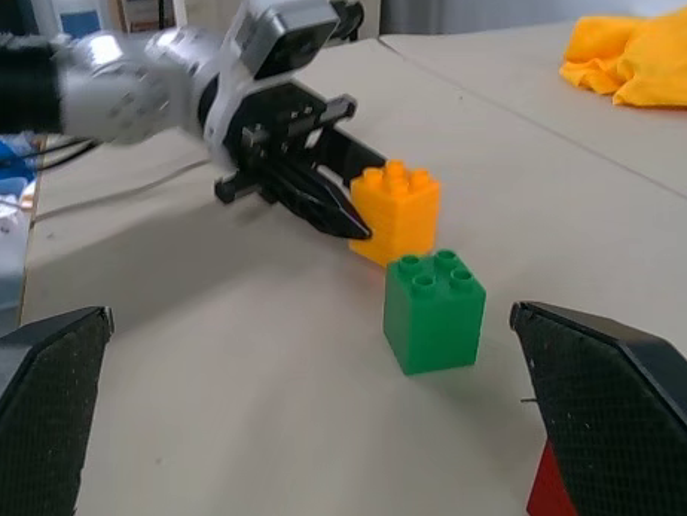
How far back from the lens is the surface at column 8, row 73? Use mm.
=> 291 millimeters or so.
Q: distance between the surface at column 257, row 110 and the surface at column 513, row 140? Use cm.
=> Roughly 23.9 centimeters.
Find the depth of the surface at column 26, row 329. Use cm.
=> It's roughly 7.9 centimeters from the lens.
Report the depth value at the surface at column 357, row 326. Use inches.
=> It's roughly 10.8 inches from the lens.
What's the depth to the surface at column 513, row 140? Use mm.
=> Depth: 480 millimeters.
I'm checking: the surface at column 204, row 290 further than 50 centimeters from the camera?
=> no
